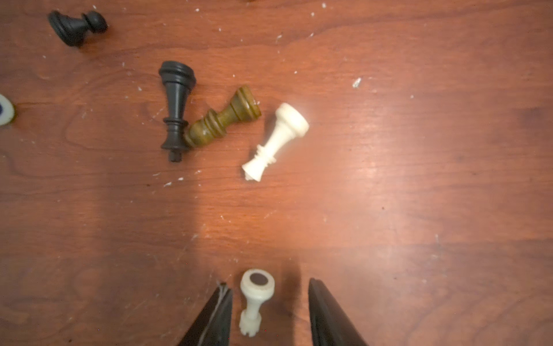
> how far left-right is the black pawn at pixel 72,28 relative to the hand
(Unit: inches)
4.4 inches to the left
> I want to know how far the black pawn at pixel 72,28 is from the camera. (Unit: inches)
4.2 inches
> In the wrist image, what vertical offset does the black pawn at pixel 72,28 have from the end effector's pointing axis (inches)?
4.3 inches up
